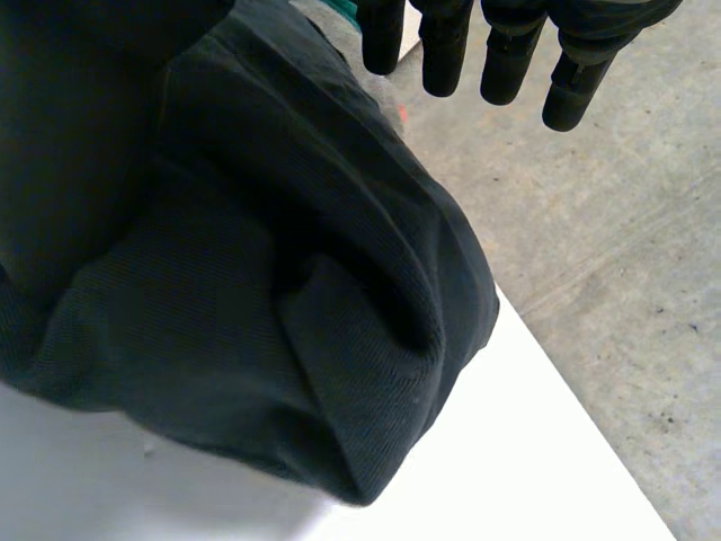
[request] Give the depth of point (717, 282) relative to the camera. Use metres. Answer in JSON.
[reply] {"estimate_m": 0.544}
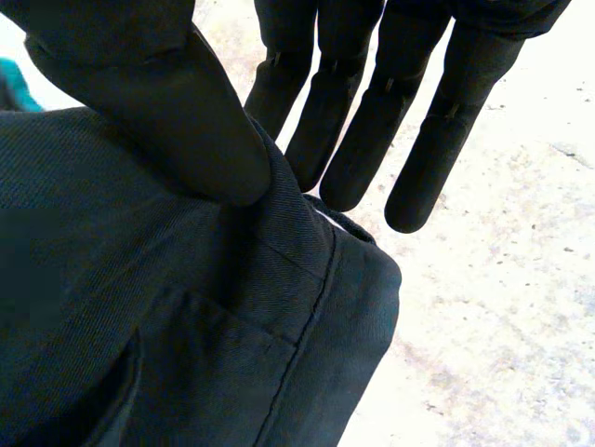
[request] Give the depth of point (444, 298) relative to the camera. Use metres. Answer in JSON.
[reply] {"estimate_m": 0.621}
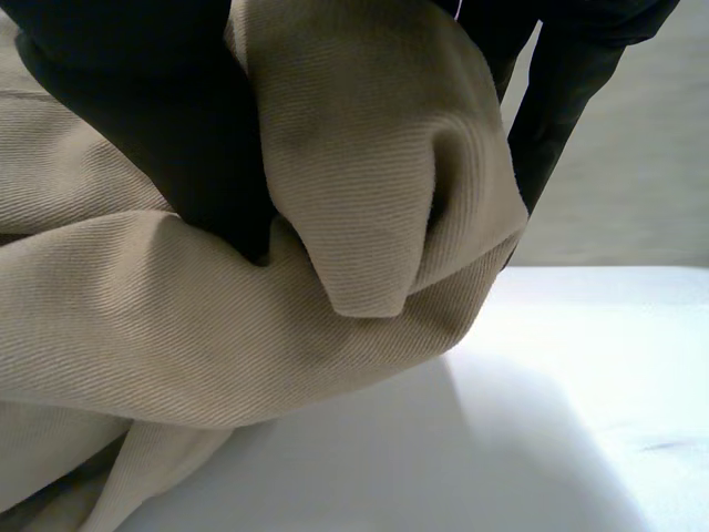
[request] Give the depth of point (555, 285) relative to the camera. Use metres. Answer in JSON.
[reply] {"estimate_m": 0.463}
